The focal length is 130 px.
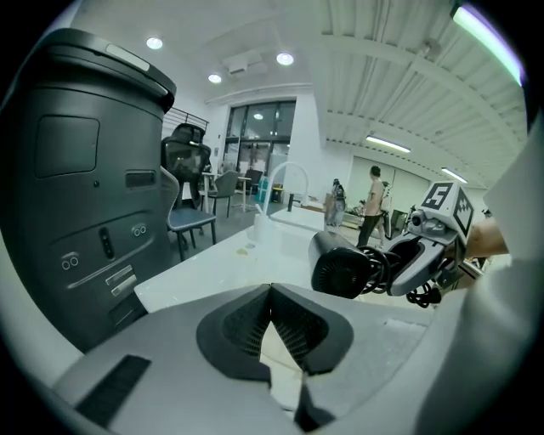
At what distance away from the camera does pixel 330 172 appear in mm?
4109

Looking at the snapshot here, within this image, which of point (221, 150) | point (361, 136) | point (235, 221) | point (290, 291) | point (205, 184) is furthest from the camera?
point (221, 150)

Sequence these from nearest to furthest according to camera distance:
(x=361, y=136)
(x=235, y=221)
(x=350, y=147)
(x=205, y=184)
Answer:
1. (x=205, y=184)
2. (x=235, y=221)
3. (x=361, y=136)
4. (x=350, y=147)

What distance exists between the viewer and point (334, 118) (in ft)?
8.00

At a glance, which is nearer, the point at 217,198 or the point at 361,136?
the point at 217,198

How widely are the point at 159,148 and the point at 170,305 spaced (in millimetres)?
486

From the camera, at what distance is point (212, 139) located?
5.25 meters

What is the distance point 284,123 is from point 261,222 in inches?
215.25

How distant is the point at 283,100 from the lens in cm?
408.4

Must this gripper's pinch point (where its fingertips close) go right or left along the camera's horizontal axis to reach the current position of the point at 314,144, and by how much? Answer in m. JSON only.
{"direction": "right", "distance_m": 1.547}

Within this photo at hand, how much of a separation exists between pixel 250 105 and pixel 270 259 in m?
6.71

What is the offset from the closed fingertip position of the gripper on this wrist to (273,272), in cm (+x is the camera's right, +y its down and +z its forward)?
(0.3, 19.5, 47.5)

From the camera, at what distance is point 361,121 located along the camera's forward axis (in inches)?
85.38

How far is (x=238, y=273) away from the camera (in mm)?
359

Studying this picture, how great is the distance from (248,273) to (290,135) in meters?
5.36

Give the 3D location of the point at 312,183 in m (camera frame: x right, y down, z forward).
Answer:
(1.480, -1.322, 4.391)

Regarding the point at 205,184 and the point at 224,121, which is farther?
the point at 224,121

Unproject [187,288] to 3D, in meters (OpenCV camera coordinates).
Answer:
(-0.183, 0.151, 0.235)

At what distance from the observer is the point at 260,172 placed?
2993 mm

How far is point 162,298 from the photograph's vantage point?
7.32 inches

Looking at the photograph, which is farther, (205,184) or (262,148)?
(262,148)

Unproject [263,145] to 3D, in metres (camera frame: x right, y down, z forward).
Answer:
(-0.291, -3.103, 4.930)

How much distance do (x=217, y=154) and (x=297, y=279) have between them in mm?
6422

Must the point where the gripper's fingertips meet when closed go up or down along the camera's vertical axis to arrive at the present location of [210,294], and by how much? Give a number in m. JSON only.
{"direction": "down", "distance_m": 0.115}

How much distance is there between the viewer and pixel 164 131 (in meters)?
3.40

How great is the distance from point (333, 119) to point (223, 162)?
4.76 meters

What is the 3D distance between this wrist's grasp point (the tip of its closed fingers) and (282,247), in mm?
603
